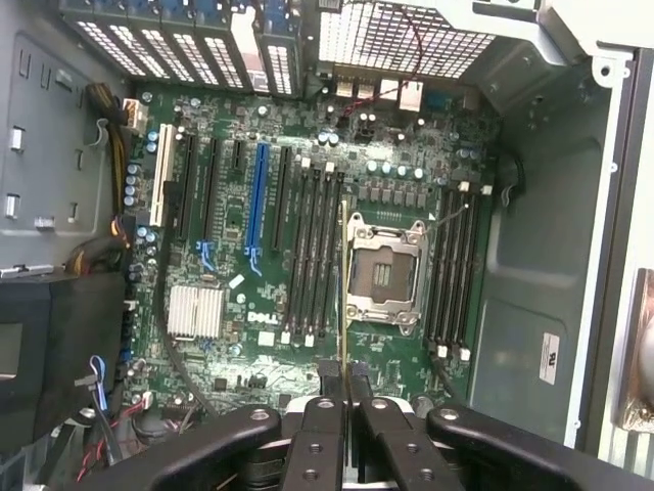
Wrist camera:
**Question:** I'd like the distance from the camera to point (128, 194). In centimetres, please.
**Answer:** 34.2 centimetres.

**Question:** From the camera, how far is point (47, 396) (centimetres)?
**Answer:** 24.5 centimetres.

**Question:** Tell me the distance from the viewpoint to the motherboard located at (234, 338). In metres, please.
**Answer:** 0.355 metres.

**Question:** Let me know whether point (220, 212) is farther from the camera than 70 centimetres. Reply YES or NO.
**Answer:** NO.

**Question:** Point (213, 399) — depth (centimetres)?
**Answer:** 34.0 centimetres.

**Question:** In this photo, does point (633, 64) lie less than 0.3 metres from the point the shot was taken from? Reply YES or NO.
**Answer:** YES.

